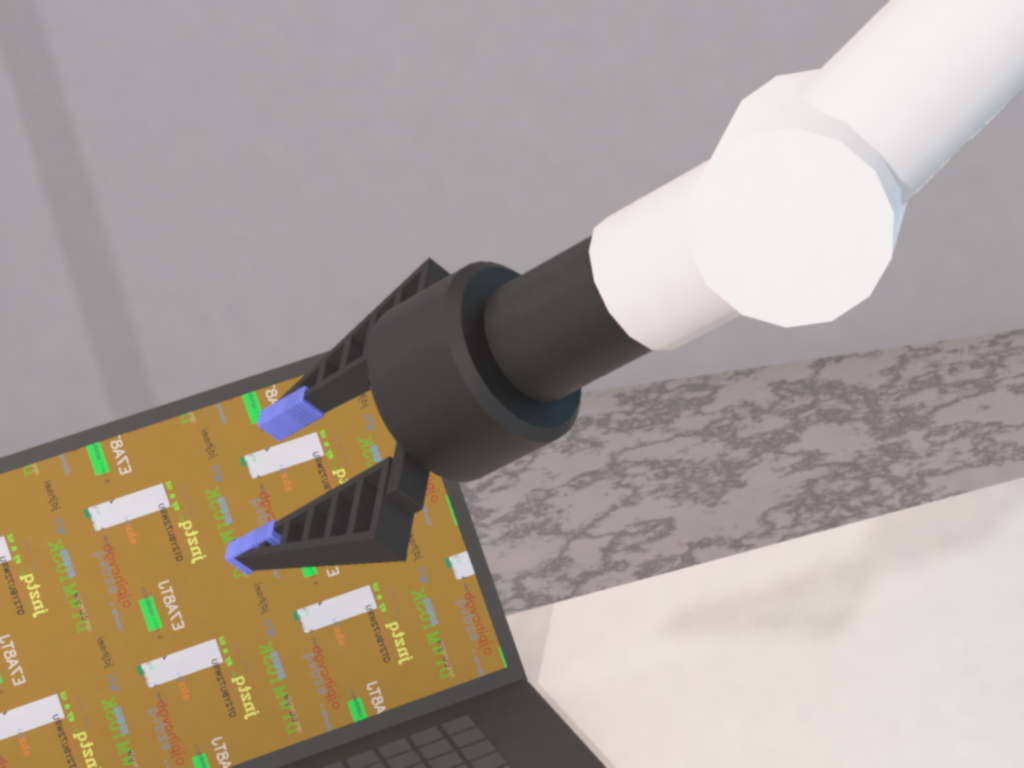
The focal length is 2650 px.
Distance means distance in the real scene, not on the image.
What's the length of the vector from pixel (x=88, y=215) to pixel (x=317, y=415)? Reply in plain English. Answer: 3.39 m
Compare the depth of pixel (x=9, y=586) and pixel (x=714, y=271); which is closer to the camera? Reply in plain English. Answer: Should be pixel (x=714, y=271).
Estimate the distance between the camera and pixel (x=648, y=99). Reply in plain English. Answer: Roughly 4.03 m.
